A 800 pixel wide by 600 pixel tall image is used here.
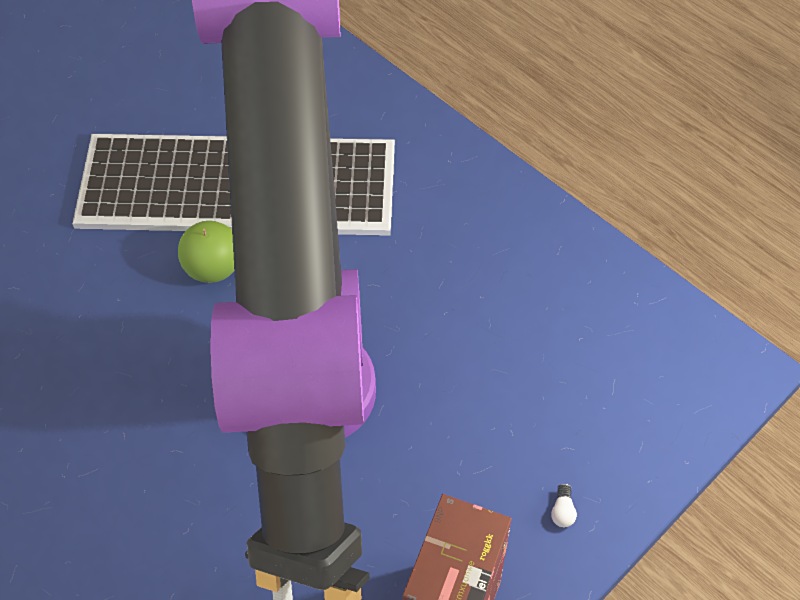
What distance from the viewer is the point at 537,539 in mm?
1185

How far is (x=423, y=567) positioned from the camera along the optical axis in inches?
39.53

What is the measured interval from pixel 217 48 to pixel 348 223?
1.078ft

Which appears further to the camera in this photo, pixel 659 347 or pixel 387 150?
pixel 387 150

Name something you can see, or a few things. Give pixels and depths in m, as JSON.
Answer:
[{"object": "keyboard", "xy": [199, 183], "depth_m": 1.398}]

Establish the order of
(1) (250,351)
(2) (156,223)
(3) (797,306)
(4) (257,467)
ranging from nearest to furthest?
(1) (250,351)
(4) (257,467)
(2) (156,223)
(3) (797,306)

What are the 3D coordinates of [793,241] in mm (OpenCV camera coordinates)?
(728, -108, 2263)

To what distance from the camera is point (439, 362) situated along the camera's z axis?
1.290m

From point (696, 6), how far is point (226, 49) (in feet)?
6.362

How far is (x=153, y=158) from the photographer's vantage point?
1.418 meters

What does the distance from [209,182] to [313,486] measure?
0.614 meters

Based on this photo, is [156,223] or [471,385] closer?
[471,385]

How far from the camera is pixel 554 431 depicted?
4.087ft

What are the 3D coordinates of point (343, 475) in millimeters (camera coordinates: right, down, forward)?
(-56, 176, 1223)

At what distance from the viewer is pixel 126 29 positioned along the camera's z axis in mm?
1550

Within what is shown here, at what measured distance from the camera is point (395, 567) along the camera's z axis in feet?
3.843

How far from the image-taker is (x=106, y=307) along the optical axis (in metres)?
1.331

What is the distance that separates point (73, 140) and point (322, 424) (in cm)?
74.5
